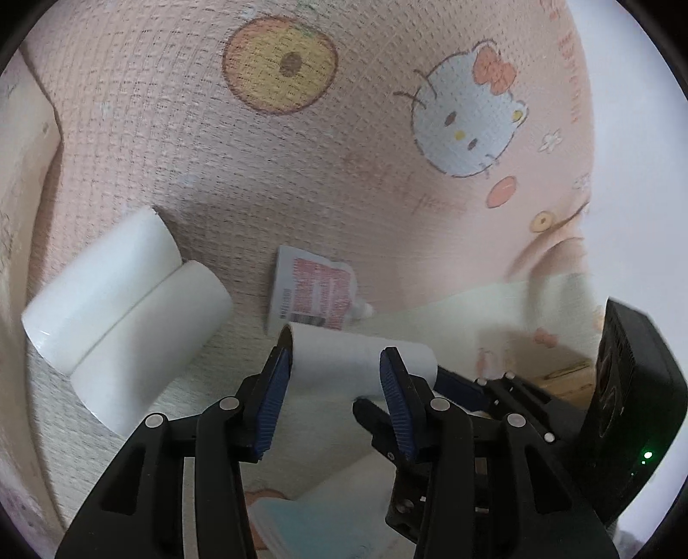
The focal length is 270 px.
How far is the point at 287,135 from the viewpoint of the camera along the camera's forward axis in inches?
5.02

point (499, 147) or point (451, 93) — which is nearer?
point (451, 93)

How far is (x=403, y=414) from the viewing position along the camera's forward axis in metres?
0.08

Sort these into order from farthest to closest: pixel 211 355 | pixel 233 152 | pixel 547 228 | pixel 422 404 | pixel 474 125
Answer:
pixel 547 228 > pixel 474 125 > pixel 211 355 > pixel 233 152 > pixel 422 404

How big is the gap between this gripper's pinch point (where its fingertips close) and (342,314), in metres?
0.08

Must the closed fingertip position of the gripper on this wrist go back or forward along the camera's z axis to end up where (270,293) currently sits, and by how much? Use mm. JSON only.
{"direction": "forward", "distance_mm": 49}

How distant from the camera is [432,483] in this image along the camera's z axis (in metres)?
0.05

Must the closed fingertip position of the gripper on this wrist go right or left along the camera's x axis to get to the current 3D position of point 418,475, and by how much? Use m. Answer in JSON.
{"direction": "right", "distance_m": 0.033}

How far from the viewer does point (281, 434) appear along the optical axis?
0.477 feet

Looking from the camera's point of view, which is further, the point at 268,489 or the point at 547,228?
the point at 547,228

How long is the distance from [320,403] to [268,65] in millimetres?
207

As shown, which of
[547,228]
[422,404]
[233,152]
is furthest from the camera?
[547,228]

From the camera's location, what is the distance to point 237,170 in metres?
0.13

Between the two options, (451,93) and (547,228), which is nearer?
(451,93)

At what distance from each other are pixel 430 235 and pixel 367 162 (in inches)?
5.49

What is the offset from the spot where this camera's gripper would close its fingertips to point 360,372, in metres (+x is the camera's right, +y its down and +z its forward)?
(0.010, 0.012, 0.005)

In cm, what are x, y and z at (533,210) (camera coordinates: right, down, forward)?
(33.7, -13.1, 36.2)

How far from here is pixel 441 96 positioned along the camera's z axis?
0.15 meters

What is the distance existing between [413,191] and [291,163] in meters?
0.12

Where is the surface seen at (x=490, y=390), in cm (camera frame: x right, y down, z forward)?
(8.9, 6.3, 13.1)

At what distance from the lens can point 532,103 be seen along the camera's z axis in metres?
0.17

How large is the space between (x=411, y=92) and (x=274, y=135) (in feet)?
0.31

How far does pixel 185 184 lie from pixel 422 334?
10.21 inches

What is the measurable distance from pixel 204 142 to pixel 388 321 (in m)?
0.21

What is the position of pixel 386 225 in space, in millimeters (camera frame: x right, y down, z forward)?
(39, -53, 227)

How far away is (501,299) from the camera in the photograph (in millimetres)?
467

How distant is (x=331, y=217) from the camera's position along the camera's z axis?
0.19 meters
